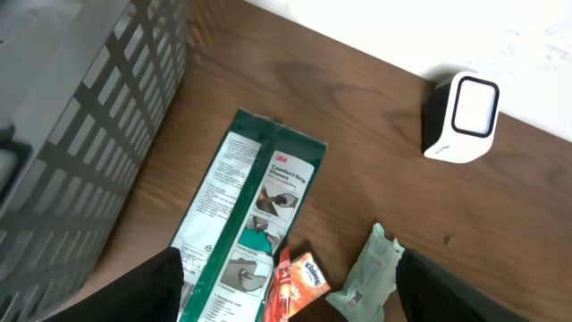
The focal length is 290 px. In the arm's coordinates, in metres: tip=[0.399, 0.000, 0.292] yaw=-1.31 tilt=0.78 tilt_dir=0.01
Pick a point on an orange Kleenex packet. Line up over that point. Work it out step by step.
Orange Kleenex packet: at (308, 286)
Where the gripper would land: (232, 253)
Offset right in the picture ≈ 0.095 m
Offset up in the picture ≈ -0.039 m
Picture right, in the arm's axes = (cos(yaw), sin(yaw)) = (cos(-1.31), sin(-1.31)) = (0.258, -0.966)
Picture up, in the arm's axes = (-sin(yaw), cos(yaw)) = (0.966, 0.258)
Move = offset right × picture right + offset up × picture up = 0.095 × (0.258, -0.966) + (-0.039) × (0.966, 0.258) = (-0.013, -0.102) m
New position = tip + move = (0.399, 0.000) + (-0.013, -0.102) = (0.386, -0.102) m
Length of the move = √((-0.013)² + (-0.102)²) = 0.103 m
Lined up already (within 0.02 m)? 0.103 ≥ 0.02, so no
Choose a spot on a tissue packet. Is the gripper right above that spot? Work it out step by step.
Tissue packet: at (358, 300)
Where the gripper would land: (232, 253)
Offset right in the picture ≈ 0.159 m
Offset up in the picture ≈ -0.056 m
Picture right, in the arm's axes = (cos(yaw), sin(yaw)) = (cos(-1.31), sin(-1.31)) = (0.258, -0.966)
Picture up, in the arm's axes = (-sin(yaw), cos(yaw)) = (0.966, 0.258)
Move = offset right × picture right + offset up × picture up = 0.159 × (0.258, -0.966) + (-0.056) × (0.966, 0.258) = (-0.013, -0.168) m
New position = tip + move = (0.399, 0.000) + (-0.013, -0.168) = (0.386, -0.168) m
Length of the move = √((-0.013)² + (-0.168)²) = 0.169 m
Lined up (within 0.02 m)? 0.169 ≥ 0.02, so no
